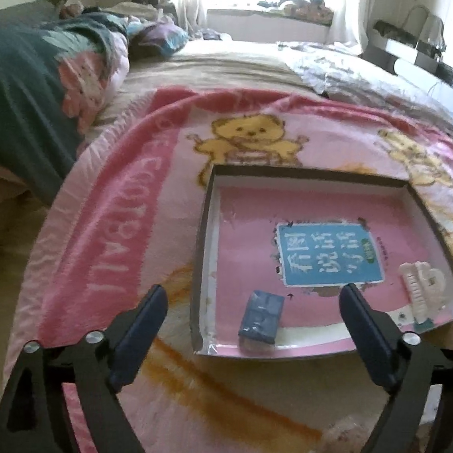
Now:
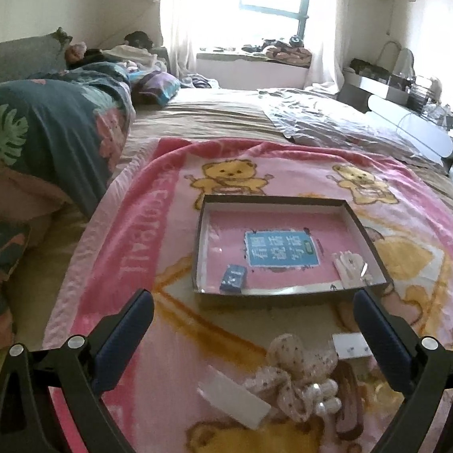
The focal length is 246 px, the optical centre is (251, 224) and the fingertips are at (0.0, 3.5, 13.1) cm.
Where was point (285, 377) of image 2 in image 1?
out of view
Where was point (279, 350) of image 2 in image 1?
[335, 442]
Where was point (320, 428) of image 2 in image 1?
out of view
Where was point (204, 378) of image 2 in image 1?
out of view
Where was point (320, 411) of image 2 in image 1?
out of view
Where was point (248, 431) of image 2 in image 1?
out of view
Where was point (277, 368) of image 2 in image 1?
out of view
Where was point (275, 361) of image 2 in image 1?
[324, 452]
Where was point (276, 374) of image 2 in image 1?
out of view
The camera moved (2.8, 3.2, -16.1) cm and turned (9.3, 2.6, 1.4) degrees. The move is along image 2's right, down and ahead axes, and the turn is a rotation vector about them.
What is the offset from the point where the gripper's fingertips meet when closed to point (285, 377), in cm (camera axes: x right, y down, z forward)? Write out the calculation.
Same point in image 1: out of view, so can't triangulate
Depth: about 23.4 cm
Right of the camera: about 3.8 cm
Down from the camera: about 17.0 cm
Offset = (right, down, depth) - fingertips = (3.8, 17.0, 23.4) - (0.0, 3.5, 13.1) = (3.8, 13.5, 10.3) cm
Between the fingers? no
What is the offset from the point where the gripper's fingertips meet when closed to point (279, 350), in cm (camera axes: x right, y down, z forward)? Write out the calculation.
Same point in image 1: (335, 442)
Lens distortion: too large to triangulate
Depth: about 25.3 cm
Right of the camera: about 3.2 cm
Down from the camera: about 14.3 cm
Offset = (right, down, depth) - fingertips = (3.2, 14.3, 25.3) - (0.0, 3.5, 13.1) = (3.2, 10.8, 12.2) cm
Between the fingers? no
